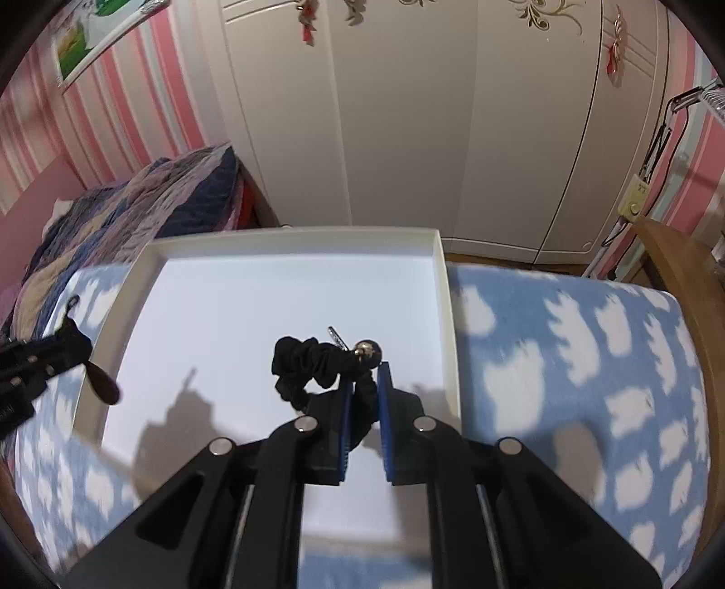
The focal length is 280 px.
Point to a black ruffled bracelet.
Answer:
[308,359]

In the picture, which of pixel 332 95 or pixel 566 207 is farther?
pixel 566 207

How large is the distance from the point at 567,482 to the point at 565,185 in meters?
1.009

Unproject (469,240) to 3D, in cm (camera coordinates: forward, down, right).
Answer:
(105.7, -23.0, 42.9)

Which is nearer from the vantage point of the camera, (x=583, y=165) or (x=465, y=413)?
(x=465, y=413)

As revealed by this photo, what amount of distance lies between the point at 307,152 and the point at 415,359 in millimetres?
841

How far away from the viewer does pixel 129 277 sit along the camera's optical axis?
23.0 centimetres

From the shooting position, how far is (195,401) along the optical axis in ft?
0.613

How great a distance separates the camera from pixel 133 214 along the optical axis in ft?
2.613

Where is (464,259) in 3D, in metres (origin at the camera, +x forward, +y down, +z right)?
(1.143, -0.165, 0.439)

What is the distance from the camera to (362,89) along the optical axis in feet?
2.089

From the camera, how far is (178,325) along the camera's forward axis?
22.9 cm

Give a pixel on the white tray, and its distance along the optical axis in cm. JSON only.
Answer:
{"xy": [442, 271], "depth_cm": 21.2}

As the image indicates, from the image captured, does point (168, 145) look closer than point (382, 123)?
No

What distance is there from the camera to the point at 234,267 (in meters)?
0.264

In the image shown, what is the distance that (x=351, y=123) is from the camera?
2.399 feet

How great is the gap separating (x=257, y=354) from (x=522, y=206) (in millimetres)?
1022

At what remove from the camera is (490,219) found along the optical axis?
958mm

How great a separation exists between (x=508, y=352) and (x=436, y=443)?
0.530ft
